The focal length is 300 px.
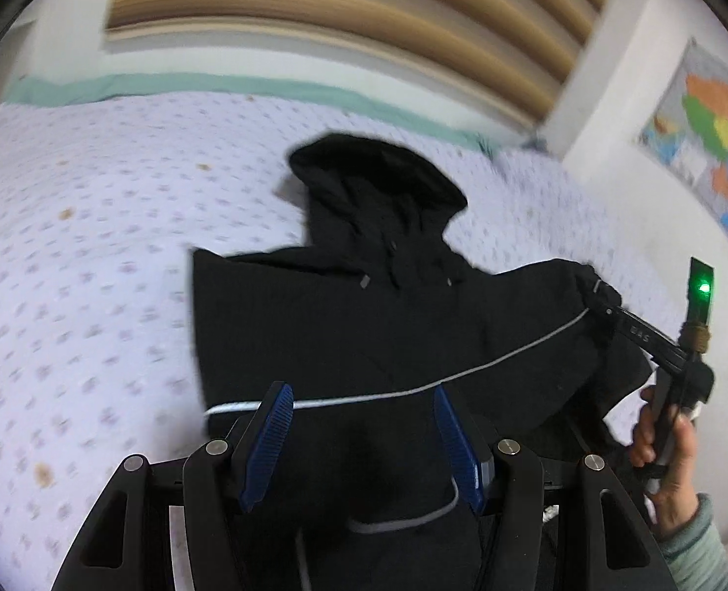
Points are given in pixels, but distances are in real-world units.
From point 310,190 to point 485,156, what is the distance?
69.1 centimetres

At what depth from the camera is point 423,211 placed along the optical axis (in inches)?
17.95

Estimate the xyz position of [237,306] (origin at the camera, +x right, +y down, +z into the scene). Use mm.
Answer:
(-106, 9, 240)

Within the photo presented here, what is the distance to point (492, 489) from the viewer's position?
0.061 m

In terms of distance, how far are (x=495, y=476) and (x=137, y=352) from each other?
0.263 meters

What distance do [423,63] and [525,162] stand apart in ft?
1.370

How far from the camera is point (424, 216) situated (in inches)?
17.68

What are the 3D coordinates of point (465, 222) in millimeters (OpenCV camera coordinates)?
(193, -140, 544)

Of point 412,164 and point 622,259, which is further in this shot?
point 622,259

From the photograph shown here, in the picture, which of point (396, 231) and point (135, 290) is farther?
point (396, 231)

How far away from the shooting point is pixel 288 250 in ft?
0.993

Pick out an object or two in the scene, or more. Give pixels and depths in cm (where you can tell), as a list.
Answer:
- bedsheet (88,247)
- wooden slatted headboard (334,26)
- map (717,134)
- black hooded jacket (353,325): 27.2 cm

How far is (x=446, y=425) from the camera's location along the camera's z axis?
3.73 inches

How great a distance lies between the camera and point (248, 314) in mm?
239

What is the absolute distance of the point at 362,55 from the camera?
0.603 m

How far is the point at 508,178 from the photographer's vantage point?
78.2cm

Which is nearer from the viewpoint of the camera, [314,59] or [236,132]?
[236,132]

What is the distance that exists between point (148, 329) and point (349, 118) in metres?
0.644
